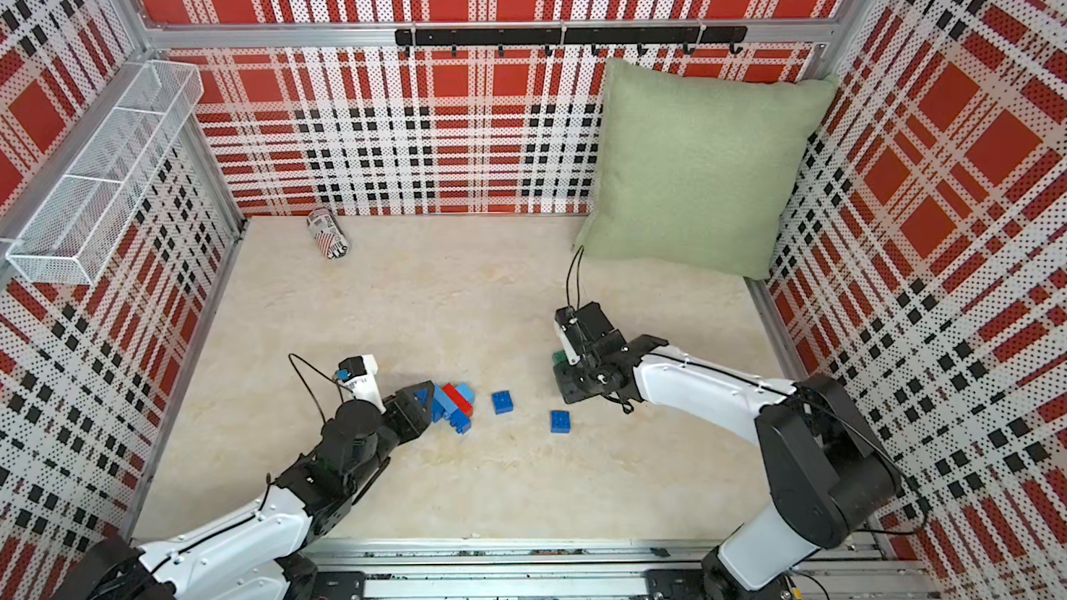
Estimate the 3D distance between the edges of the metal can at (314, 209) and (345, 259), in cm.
15.6
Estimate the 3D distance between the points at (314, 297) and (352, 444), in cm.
53.2
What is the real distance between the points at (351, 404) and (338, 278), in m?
0.51
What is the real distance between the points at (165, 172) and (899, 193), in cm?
126.0
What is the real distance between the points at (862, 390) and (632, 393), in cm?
52.0
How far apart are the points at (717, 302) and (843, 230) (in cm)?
25.6
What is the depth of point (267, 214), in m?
1.27
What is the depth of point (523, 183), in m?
1.23
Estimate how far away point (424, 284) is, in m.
1.13
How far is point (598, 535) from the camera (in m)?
0.82
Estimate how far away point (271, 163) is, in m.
1.16
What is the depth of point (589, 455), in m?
0.89
